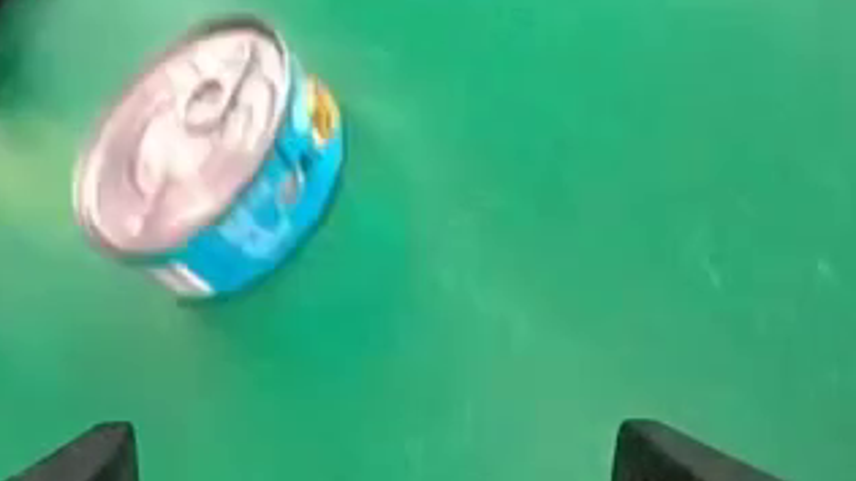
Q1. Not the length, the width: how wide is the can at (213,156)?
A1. approx. 7.5 cm

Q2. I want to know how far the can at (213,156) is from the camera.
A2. approx. 25.3 cm

